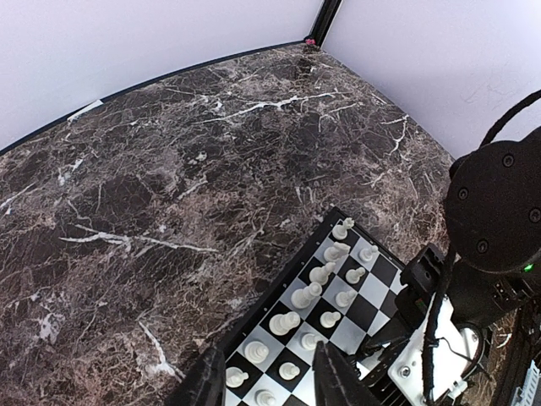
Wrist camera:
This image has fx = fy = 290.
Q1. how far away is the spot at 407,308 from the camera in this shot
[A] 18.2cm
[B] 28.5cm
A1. A

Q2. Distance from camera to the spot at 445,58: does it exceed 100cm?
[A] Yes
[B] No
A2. B

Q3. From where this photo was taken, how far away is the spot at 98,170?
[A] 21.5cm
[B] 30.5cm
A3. B

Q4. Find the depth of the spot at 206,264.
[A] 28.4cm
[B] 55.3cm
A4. A

